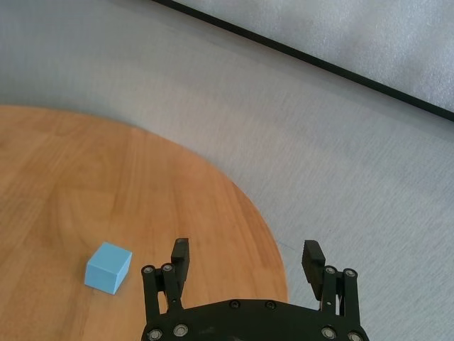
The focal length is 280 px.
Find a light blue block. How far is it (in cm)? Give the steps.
Location: (108, 266)
Opposite edges: (99, 289), (115, 246)
Span in the image = sqrt((115 - 99)^2 + (289 - 246)^2) = 46 px
Real span ≈ 4.1 cm
Distance = focal length * real span / span in the image = 280 * 4.1 / 46 = 25.0 cm
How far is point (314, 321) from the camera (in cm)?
10.3
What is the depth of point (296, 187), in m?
0.554
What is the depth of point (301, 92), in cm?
48.4
